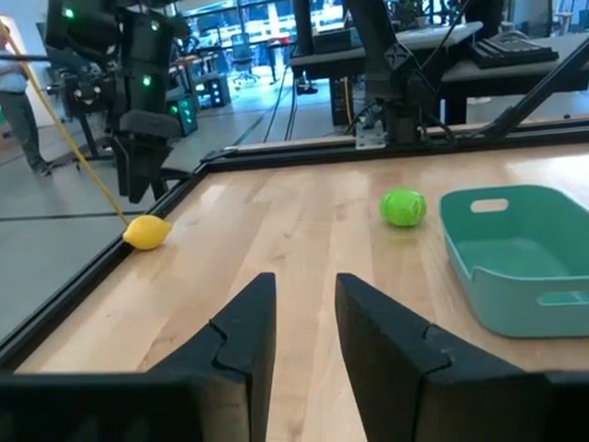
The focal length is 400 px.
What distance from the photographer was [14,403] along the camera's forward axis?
0.034 metres

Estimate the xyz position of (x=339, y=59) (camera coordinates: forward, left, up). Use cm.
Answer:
(105.2, -11.6, 42.3)

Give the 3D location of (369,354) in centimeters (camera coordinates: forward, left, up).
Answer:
(8.0, -1.5, -2.7)

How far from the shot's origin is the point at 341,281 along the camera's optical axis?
0.335 feet

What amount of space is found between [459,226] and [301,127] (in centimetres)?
325.7

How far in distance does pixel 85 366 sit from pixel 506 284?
1.062 feet

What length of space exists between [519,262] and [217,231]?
1.110 feet

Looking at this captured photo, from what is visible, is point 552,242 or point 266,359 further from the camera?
point 552,242

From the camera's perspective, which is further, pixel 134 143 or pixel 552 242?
pixel 134 143

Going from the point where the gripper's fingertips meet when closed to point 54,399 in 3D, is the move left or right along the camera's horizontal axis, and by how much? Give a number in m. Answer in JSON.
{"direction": "left", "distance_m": 0.025}

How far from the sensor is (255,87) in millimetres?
4870

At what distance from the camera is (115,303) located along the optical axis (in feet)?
1.295

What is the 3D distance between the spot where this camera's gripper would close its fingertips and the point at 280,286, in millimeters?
281

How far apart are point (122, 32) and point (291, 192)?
11.98 inches

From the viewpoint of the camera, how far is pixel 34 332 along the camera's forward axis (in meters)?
0.349

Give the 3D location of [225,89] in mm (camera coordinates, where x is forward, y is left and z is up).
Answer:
(4787, 847, 1600)

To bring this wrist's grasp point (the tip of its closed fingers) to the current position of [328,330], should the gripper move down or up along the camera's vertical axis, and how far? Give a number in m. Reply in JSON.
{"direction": "down", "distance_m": 0.069}

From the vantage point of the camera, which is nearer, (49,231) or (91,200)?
(49,231)

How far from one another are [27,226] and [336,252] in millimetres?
3038

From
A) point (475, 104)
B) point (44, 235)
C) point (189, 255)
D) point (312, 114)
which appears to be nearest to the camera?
point (189, 255)

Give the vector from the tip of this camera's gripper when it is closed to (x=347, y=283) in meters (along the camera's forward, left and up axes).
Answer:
(-0.010, -0.009, 0.005)

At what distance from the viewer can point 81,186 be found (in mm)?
3458

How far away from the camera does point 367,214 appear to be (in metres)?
0.503

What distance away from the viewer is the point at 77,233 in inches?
98.98

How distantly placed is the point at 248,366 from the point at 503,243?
1.293 feet

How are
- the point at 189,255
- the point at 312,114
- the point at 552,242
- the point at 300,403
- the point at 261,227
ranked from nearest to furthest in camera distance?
the point at 300,403
the point at 552,242
the point at 189,255
the point at 261,227
the point at 312,114

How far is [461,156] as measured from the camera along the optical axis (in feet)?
2.101
